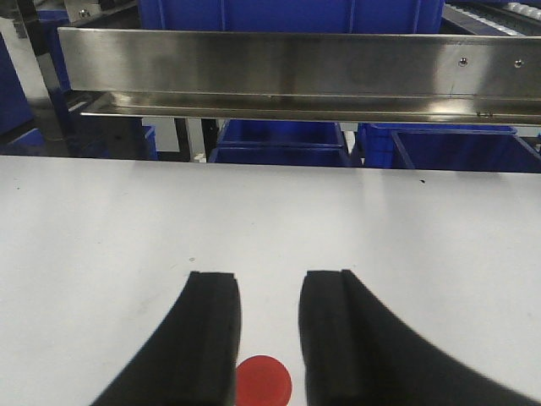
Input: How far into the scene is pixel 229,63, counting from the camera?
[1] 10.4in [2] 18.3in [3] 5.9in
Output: 2
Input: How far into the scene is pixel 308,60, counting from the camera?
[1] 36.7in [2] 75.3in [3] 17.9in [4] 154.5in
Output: 3
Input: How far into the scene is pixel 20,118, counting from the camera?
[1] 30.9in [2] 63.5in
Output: 1
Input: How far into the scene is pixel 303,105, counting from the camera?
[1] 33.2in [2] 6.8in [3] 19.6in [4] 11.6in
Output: 3
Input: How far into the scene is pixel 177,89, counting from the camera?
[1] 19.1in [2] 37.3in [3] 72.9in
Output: 1
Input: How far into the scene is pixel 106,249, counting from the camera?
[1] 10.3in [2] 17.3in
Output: 2
